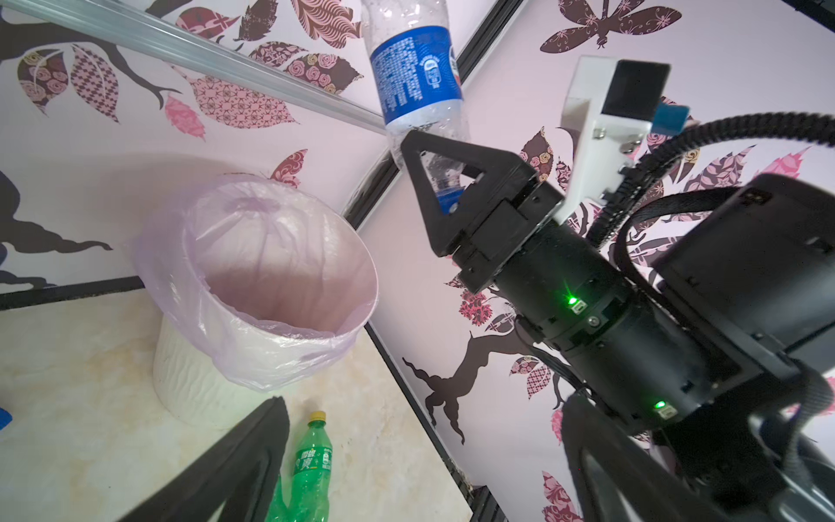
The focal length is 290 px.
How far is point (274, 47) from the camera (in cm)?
41.9
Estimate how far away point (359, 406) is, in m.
0.650
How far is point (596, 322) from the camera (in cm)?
14.9
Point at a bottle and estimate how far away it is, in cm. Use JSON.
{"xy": [311, 472], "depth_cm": 46.5}
